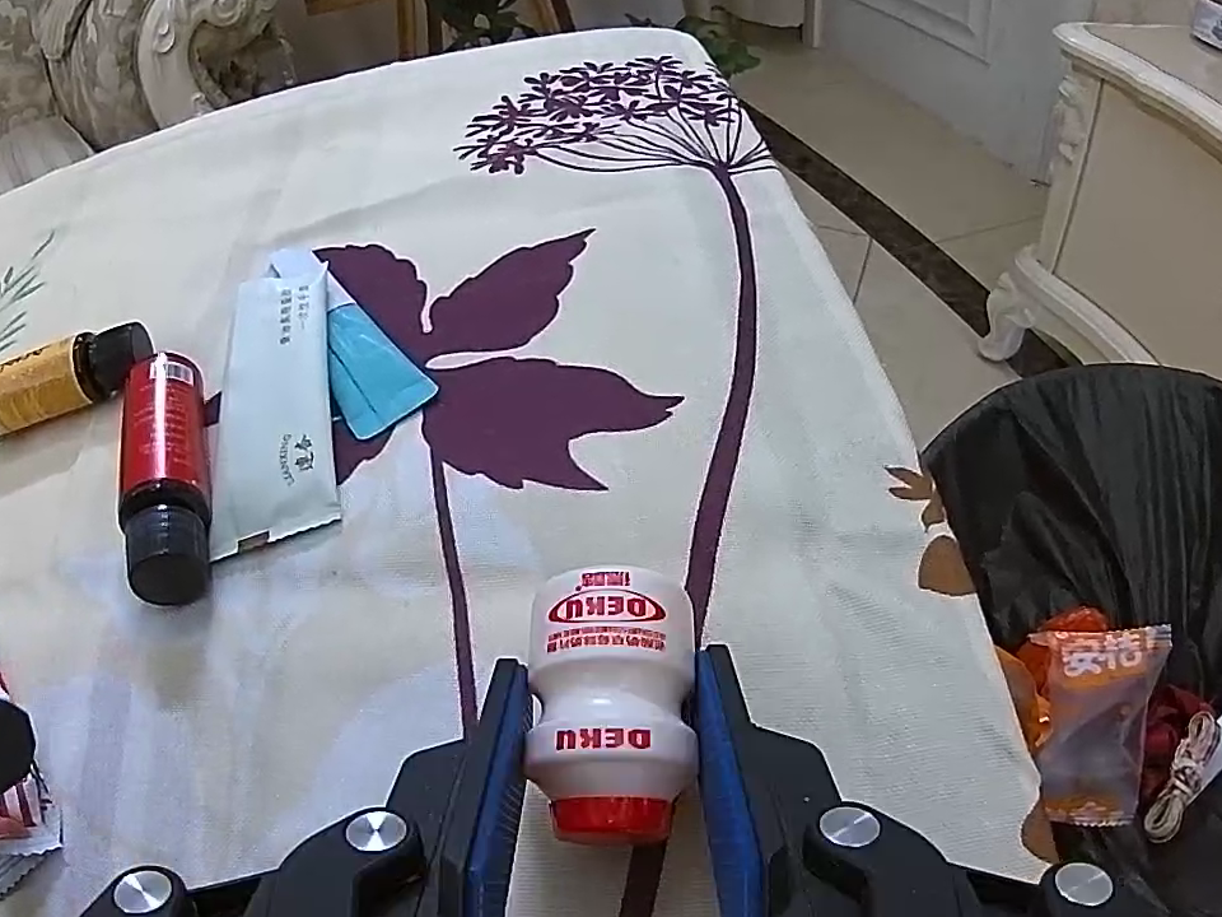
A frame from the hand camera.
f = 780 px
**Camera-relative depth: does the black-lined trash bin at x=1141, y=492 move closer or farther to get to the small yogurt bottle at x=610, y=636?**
closer

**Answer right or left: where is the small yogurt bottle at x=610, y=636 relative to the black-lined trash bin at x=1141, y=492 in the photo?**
left

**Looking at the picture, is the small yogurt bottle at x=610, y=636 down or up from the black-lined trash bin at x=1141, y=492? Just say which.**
down

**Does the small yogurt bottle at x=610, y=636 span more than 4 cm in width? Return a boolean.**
false

